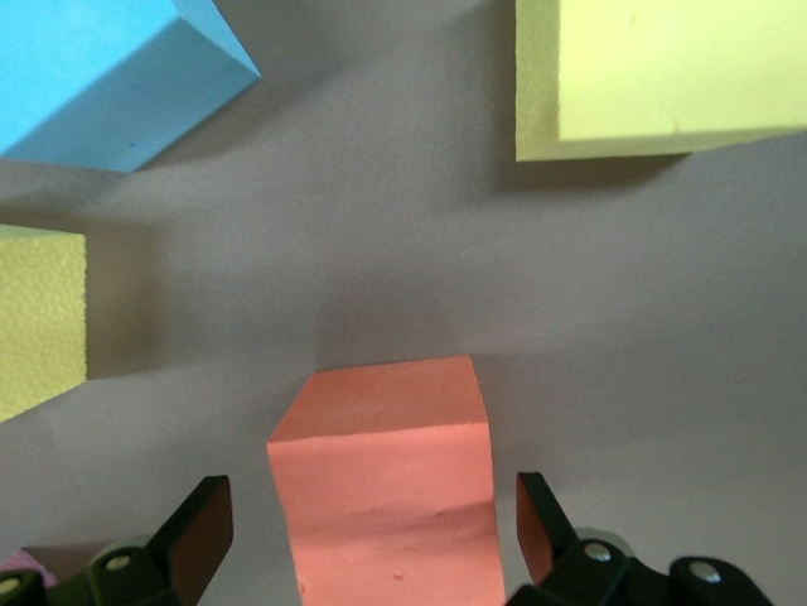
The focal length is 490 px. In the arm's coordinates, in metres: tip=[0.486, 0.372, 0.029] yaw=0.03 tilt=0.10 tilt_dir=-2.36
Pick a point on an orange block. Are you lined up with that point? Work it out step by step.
Orange block: at (383, 475)
Spot straight below the gripper: (374, 482)
Error right in the image ~ 0.007 m
Error up in the image ~ 0.020 m
Image right, in the arm's axes = (cos(yaw), sin(yaw)) = (cos(0.03), sin(0.03)) = (1.000, 0.030)
Image up, in the arm's axes = (-sin(yaw), cos(yaw)) = (-0.030, 1.000)
Move = error right * image right + error up * image up = 0.007 * (1.000, 0.030) + 0.020 * (-0.030, 1.000) = (0.006, 0.020) m
Goal = tip + move = (0.486, 0.372) + (0.006, 0.020) = (0.492, 0.392) m
Distance to move = sqrt(0.006**2 + 0.020**2) = 0.021 m
Lined up (within 0.02 m)? 0.021 >= 0.02, so no
